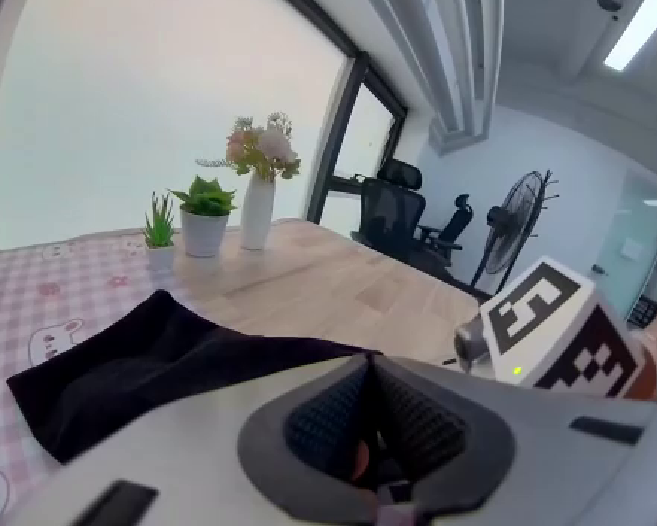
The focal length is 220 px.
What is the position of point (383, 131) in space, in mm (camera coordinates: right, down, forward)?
(477, -1210, 1820)

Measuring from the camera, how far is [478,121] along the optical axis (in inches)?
72.98

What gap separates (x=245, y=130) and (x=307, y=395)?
53.5 centimetres

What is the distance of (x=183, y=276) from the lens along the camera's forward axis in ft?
1.315

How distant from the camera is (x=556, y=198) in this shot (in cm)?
180.1

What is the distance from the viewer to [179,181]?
84.8 cm

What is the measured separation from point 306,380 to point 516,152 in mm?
3288

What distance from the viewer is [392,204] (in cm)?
151.4

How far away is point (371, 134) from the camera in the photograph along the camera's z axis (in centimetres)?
170.9

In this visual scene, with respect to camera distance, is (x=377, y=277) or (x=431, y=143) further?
(x=431, y=143)

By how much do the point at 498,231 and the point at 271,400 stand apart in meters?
1.744

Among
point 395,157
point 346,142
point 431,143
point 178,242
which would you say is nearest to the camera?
point 178,242

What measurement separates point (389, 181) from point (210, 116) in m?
1.150

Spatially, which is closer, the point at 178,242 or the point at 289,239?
the point at 178,242

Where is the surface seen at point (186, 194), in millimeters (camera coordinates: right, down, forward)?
(-302, -138, 436)

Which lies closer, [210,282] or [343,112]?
[210,282]

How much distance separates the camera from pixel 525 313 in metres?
0.088

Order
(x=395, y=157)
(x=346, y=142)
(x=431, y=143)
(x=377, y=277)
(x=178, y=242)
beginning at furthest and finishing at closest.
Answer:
(x=431, y=143), (x=395, y=157), (x=346, y=142), (x=377, y=277), (x=178, y=242)

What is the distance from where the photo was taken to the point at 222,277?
1.426 ft

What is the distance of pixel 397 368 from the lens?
9.3 centimetres

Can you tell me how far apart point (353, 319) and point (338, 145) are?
1.292 m

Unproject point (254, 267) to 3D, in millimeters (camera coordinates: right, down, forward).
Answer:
(-166, 11, 502)

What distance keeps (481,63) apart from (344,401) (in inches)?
155.90
